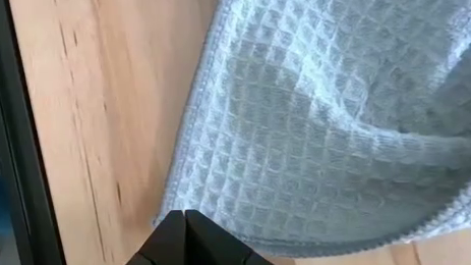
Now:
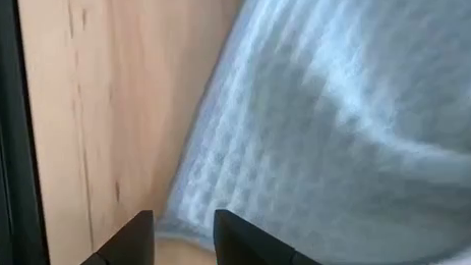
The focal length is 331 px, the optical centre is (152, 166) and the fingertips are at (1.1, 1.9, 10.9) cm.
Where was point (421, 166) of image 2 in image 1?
[391, 149]
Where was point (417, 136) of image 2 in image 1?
[387, 120]
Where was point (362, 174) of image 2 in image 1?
[338, 160]
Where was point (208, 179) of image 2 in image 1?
[199, 176]
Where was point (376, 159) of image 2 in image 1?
[349, 145]
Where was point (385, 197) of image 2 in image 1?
[360, 179]
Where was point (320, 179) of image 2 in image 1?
[300, 168]
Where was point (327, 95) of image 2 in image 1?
[299, 90]
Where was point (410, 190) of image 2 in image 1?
[382, 171]
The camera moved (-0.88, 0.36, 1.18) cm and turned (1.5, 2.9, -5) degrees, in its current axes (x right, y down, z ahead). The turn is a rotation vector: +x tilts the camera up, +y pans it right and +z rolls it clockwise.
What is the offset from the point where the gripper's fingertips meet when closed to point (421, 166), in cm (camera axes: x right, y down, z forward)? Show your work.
Match in image 1: (391, 149)
Lens distortion: small
Corrected for the turn = (391, 149) rotated by (-1.5, -2.9, 5) degrees = (367, 178)
Disparity in x = 367 - 421 = -54 px
Pixels from centre = 367 - 152 = 215 px
Depth = (focal length · move right - pixels from centre · move ahead) / disparity = (331 · (-0.88) - 215 · 1.18) / (-54) = (-291.28 - 253.7) / (-54) = -544.98 / (-54) = 10.1 cm
Right of the camera = (x - centre x) · depth / focal length = (421 - 152) · 10.1 / 331 = 8.2 cm
Down from the camera = (y - centre y) · depth / focal length = (166 - 166) · 10.1 / 331 = 0.0 cm
Offset = (right, down, depth) - fingertips = (8.2, 0.0, 10.1) - (1.1, 1.9, 10.9) = (7.1, -1.9, -0.8) cm
Between the fingers? no
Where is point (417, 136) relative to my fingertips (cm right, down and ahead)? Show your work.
Match in image 1: (387, 120)
Lens distortion: small
Corrected for the turn = (387, 120) rotated by (-1.5, -2.9, 5) degrees = (365, 149)
Disparity in x = 365 - 417 = -52 px
Pixels from centre = 365 - 152 = 213 px
Depth = (focal length · move right - pixels from centre · move ahead) / disparity = (331 · (-0.88) - 213 · 1.18) / (-52) = (-291.28 - 251.34) / (-52) = -542.62 / (-52) = 10.4 cm
Right of the camera = (x - centre x) · depth / focal length = (417 - 152) · 10.4 / 331 = 8.3 cm
Down from the camera = (y - centre y) · depth / focal length = (136 - 166) · 10.4 / 331 = -0.9 cm
Offset = (right, down, depth) - fingertips = (8.3, -0.9, 10.4) - (1.1, 1.9, 10.9) = (7.2, -2.8, -0.5) cm
Between the fingers? no
